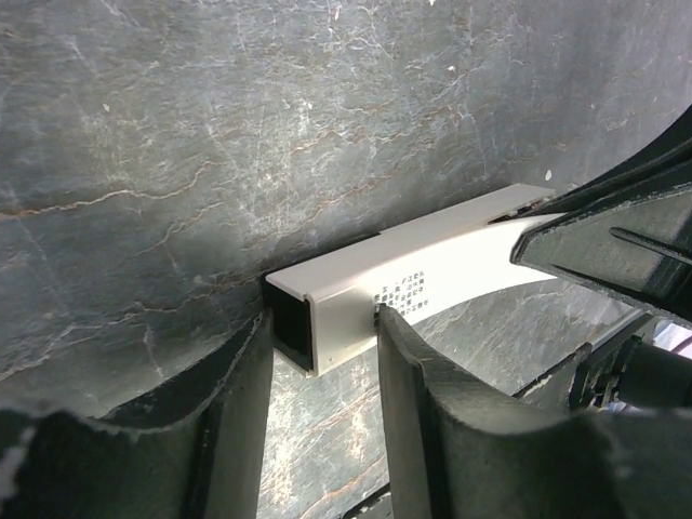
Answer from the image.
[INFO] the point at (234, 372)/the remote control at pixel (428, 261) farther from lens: The remote control at pixel (428, 261).
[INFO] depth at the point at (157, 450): 48 mm.
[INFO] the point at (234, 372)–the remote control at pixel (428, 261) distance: 89 mm.
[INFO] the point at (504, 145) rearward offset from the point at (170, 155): 106 mm.
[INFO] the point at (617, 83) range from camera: 293 mm.
